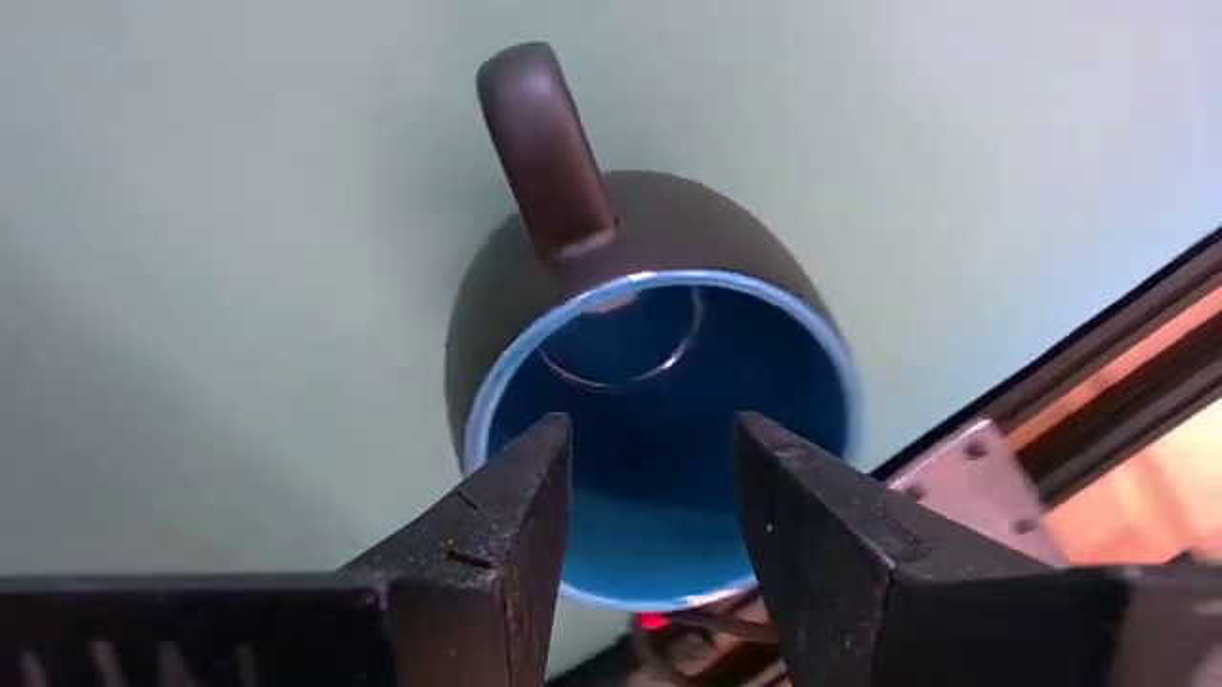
- Towing the dark blue mug at pixel x=642, y=321 and the handle at pixel x=527, y=105 away from the lens together, is the handle at pixel x=527, y=105 the trailing one?
- yes
- A caption banner slides in from one edge of the photo. From which edge, bottom or top, must it come to cover the dark blue mug at pixel x=642, y=321 before the handle at pixel x=527, y=105?
- bottom
